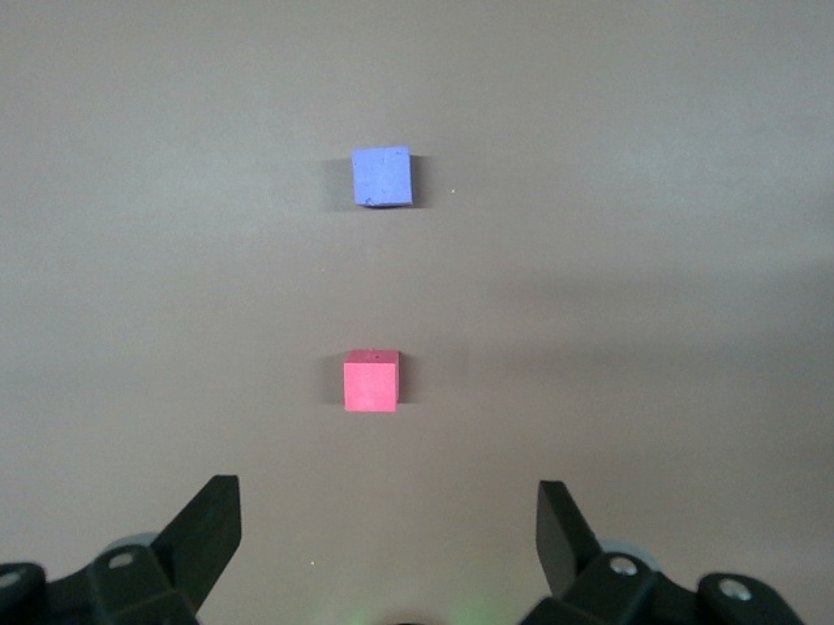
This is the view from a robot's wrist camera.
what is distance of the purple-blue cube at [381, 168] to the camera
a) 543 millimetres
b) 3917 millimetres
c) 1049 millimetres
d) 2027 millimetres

a

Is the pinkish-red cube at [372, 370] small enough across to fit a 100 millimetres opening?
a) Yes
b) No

a

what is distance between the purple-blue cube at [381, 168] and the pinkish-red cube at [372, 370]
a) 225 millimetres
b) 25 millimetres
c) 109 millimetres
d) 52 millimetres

a

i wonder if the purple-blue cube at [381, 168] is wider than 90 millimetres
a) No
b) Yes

a

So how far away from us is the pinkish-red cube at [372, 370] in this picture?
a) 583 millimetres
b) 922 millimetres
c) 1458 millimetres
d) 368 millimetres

a

